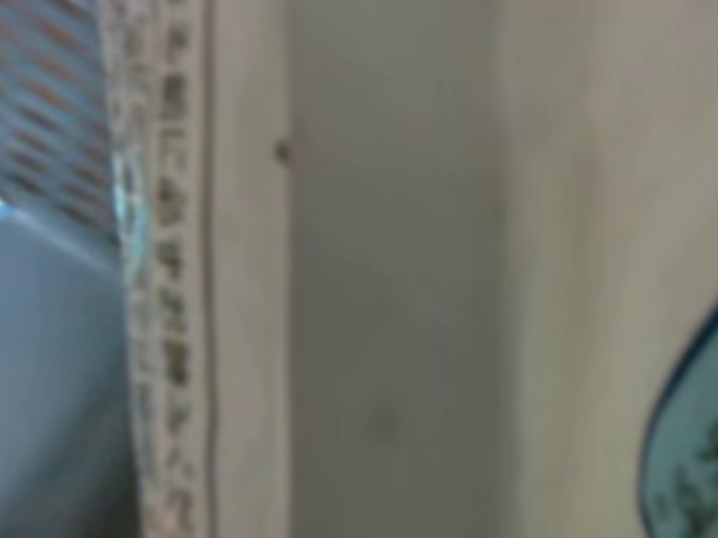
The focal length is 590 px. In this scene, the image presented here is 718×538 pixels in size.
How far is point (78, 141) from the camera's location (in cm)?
36.6

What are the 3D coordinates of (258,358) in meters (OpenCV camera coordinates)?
(-0.012, 0.011, 0.074)

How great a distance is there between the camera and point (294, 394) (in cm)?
7.1

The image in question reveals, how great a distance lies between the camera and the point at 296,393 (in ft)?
0.234

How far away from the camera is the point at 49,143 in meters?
0.374

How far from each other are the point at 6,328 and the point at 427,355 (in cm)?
39.7

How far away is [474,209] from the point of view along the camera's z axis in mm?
64

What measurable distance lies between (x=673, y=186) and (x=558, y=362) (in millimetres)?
22

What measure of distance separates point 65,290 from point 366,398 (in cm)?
39.8

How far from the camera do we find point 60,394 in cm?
39.1

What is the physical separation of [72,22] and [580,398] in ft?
1.060

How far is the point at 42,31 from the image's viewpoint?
314 millimetres

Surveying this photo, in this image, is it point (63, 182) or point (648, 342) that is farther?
point (63, 182)

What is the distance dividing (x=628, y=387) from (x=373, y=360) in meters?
0.028

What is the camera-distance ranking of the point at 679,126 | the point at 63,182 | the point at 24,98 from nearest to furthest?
1. the point at 679,126
2. the point at 24,98
3. the point at 63,182

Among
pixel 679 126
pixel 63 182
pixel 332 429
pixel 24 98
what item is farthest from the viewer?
pixel 63 182

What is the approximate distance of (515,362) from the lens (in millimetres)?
65

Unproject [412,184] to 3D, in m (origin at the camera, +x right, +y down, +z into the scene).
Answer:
(0.006, -0.009, 0.065)

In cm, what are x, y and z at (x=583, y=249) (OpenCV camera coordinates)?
(2.3, -0.2, 5.8)

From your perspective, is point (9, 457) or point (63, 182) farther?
point (63, 182)

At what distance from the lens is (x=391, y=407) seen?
0.068 m

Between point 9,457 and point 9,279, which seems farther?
point 9,279

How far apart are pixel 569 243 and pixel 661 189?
0.035 feet
